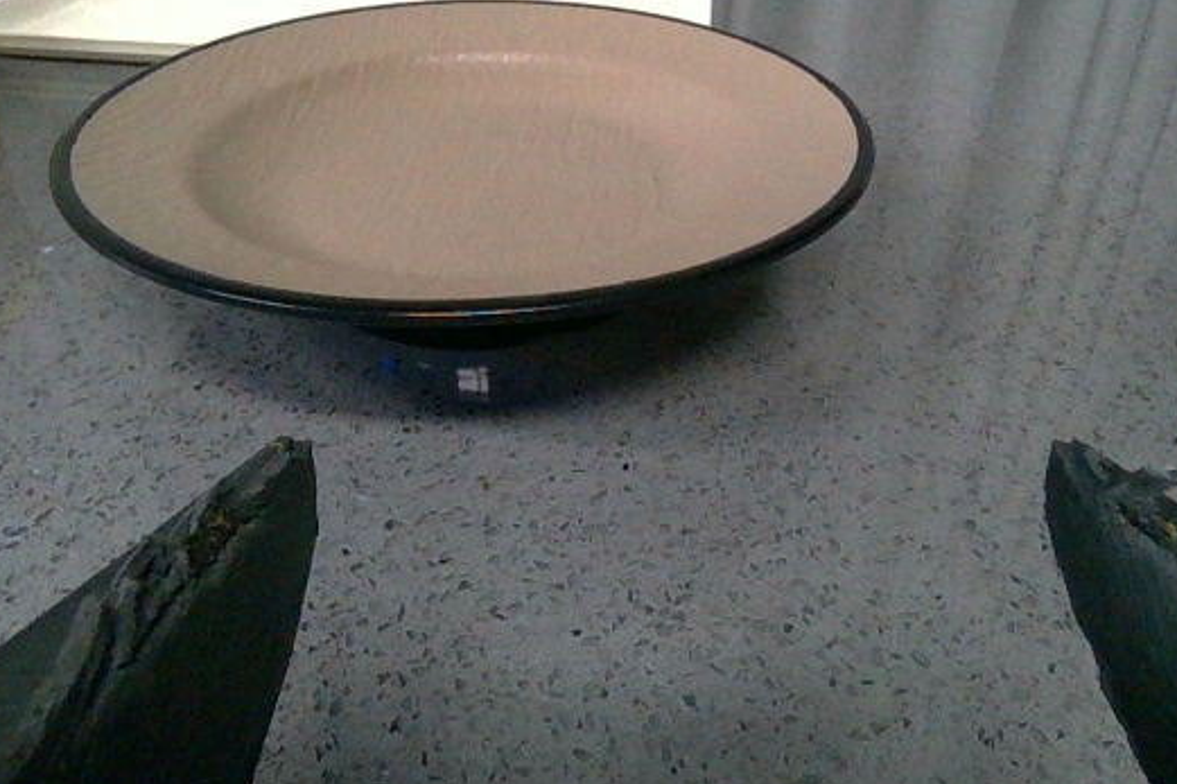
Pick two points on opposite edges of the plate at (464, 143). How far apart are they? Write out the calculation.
Physical size ≈ 20.1 cm
Edges: (50, 172), (870, 172)
Size in pixels = 870 − 50 = 820 px
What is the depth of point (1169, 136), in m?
0.398
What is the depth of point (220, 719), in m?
0.080
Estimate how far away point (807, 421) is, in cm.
22.2
